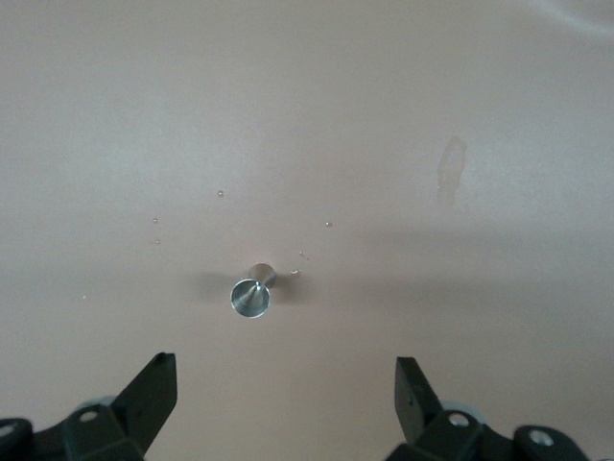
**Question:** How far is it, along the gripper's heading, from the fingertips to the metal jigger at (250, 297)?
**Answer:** About 28.8 centimeters.

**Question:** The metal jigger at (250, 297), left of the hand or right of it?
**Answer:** Looks like left.

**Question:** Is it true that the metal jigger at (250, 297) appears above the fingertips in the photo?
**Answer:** Yes.

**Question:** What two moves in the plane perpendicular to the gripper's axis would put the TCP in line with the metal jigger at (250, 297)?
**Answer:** Move 6.2 centimeters left and 4.0 centimeters down.

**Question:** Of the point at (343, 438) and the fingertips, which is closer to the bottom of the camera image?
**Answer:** The point at (343, 438) is closer to the bottom edge than the fingertips.

